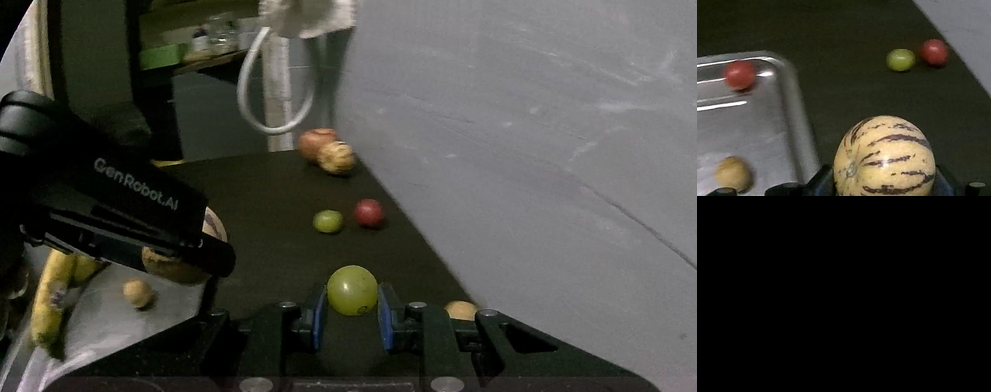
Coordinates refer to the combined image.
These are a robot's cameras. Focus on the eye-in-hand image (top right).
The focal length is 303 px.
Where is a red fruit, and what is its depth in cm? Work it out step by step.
Pixel: (933, 52)
Endpoints: (919, 53), (947, 53)
Apparent span = 947 - 919 = 28 px
Physical span ≈ 3.5 cm
Distance = focal length × physical span / apparent span = 303 × 3.5 / 28 = 37.9 cm
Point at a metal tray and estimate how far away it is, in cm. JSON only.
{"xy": [783, 127], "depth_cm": 26.5}
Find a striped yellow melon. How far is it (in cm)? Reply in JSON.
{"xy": [885, 166], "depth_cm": 13.2}
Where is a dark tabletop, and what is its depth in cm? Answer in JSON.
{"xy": [759, 13], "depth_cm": 35.6}
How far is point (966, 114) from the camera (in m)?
0.339
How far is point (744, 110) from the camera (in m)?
0.265
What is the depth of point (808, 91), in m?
0.301
